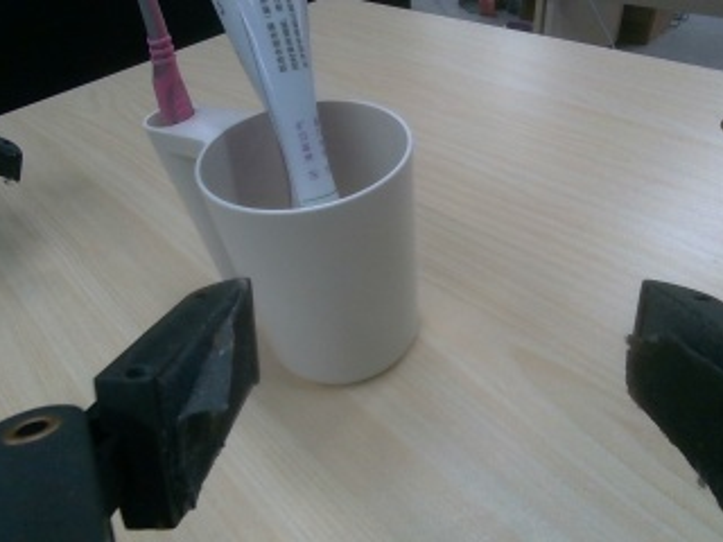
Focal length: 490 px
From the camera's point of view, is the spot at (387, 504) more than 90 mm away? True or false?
True.
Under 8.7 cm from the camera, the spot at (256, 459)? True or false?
False.
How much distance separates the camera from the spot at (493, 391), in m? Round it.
0.20 m, roughly.
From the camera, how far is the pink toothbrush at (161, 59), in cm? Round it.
Around 18 cm.
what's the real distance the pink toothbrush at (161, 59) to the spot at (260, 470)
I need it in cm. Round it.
My estimate is 16 cm.
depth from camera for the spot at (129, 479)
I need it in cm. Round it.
Depth: 7 cm.
